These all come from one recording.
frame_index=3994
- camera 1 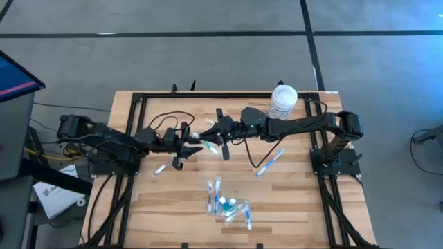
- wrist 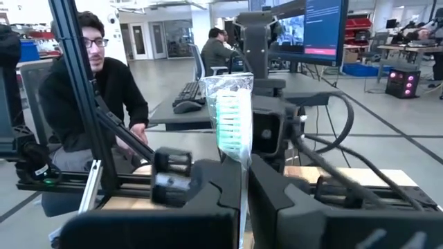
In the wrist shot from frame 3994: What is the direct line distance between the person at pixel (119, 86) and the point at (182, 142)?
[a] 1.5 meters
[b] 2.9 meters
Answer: [a] 1.5 meters
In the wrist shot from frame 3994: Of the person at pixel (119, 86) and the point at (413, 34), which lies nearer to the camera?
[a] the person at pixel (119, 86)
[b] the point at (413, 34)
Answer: [a] the person at pixel (119, 86)
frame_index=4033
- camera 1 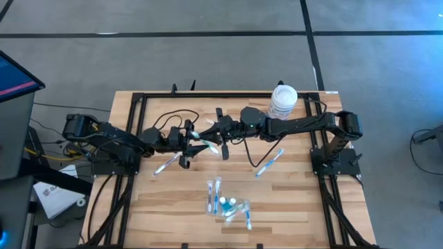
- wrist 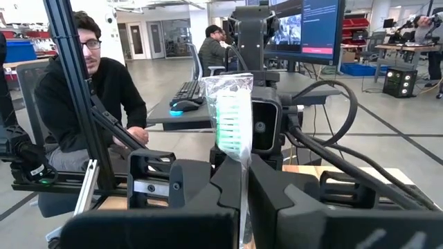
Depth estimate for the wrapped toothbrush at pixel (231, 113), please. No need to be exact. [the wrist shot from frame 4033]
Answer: 0.1 meters
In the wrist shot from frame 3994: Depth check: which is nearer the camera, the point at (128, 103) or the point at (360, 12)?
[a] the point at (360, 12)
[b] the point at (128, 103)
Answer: [b] the point at (128, 103)
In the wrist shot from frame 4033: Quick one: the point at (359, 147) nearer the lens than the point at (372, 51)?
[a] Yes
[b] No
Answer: [a] Yes
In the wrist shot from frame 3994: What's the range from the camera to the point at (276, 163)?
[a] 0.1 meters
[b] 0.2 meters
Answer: [b] 0.2 meters
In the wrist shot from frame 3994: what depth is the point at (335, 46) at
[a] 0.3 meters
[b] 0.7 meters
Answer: [b] 0.7 meters
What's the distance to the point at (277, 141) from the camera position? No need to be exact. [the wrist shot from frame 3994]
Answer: 0.2 meters
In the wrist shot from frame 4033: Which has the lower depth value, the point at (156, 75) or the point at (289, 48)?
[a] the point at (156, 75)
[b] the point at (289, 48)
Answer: [b] the point at (289, 48)
